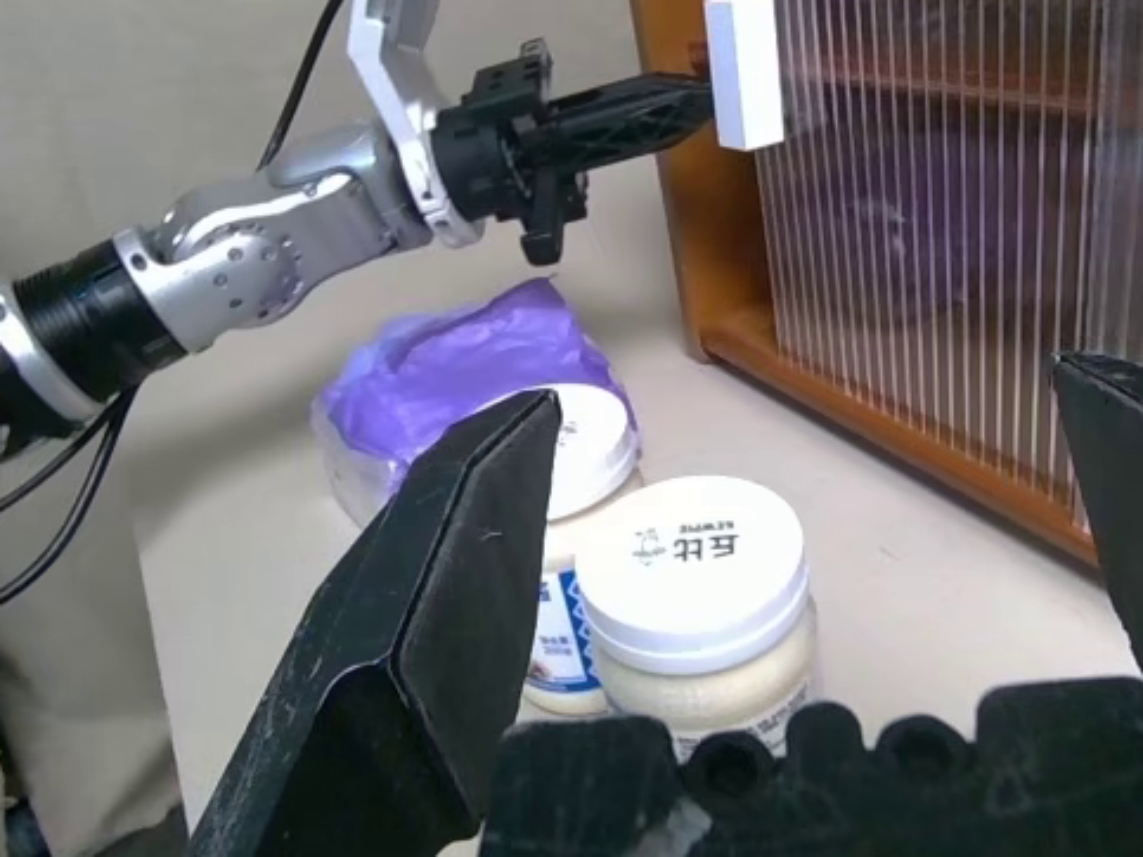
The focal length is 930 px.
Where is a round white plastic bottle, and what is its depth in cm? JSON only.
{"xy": [692, 574], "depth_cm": 19.9}
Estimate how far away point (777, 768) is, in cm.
6.2
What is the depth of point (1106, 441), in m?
0.094
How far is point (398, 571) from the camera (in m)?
0.073
